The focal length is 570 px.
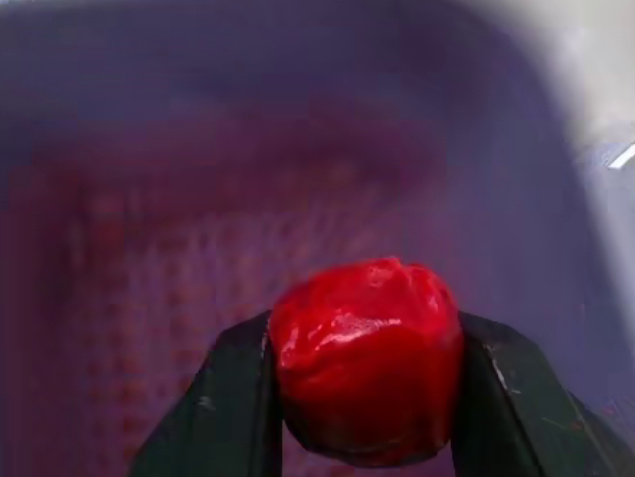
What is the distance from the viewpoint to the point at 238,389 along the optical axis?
0.07 m

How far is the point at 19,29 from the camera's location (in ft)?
0.36

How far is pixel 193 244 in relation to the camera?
0.17 m

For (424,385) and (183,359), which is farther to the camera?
(183,359)

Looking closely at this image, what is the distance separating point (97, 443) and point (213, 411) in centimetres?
10.4

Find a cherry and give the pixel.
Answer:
(366, 352)

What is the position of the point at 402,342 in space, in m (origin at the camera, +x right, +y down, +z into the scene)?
(0.011, 0.013, 0.071)

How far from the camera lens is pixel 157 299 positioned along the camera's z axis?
0.16 meters

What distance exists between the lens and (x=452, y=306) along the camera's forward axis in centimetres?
7.8

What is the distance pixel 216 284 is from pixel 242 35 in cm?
7.0

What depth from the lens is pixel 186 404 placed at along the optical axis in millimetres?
66

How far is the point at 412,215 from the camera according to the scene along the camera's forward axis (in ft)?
0.55

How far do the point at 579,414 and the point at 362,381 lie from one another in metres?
0.03

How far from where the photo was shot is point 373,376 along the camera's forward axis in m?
0.07

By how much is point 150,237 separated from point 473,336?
11.4 cm

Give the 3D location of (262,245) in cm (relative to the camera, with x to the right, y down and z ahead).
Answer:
(-1.6, 0.2, 16.7)

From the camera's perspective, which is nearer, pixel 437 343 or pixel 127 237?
pixel 437 343
